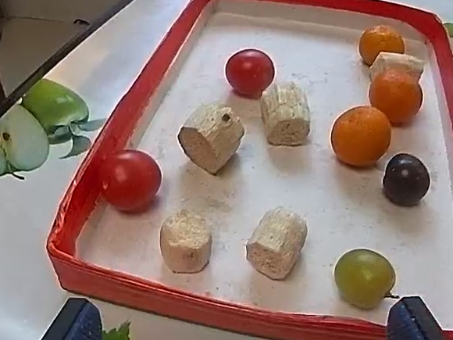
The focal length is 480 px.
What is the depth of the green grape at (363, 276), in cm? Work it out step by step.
Physical size ≈ 2.7 cm
Edges: (342, 298), (384, 256)
Apparent size = √((384 - 342)² + (298 - 256)²) = 59 px
Depth = focal length × physical size / apparent size = 480 × 2.7 / 59 = 22.0 cm
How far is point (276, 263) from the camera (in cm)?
21.5
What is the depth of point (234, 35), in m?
0.385
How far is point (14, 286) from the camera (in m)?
0.214
